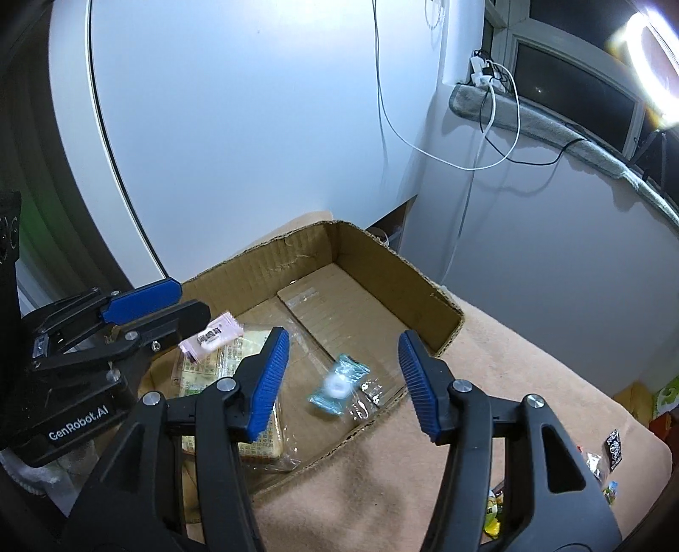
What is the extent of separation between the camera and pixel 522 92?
2.543 ft

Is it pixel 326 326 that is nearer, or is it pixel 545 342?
pixel 326 326

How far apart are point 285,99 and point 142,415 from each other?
0.315 m

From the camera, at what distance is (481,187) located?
53.5 cm

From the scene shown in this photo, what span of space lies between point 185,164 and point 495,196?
605 millimetres

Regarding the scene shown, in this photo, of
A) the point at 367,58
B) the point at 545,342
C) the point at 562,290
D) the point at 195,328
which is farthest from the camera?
the point at 545,342

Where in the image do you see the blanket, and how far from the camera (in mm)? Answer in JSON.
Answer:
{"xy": [530, 382], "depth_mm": 191}

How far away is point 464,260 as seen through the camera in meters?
0.674

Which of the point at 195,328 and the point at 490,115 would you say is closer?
the point at 195,328

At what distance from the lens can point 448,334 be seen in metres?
0.194

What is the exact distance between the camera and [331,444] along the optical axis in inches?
6.45

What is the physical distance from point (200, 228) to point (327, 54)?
267mm

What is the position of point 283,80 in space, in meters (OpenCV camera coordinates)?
(-0.065, -0.214, 0.234)

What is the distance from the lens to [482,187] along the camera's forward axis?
0.533m

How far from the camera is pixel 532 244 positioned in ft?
1.642

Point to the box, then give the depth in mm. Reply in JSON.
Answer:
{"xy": [441, 316], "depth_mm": 195}

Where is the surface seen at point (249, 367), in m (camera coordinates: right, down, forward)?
(-0.032, 0.035, 0.085)

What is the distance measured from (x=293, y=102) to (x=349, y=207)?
23.5cm

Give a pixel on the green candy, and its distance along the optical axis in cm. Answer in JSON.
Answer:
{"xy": [338, 384], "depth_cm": 19.1}

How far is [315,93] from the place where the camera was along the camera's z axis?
0.276 metres
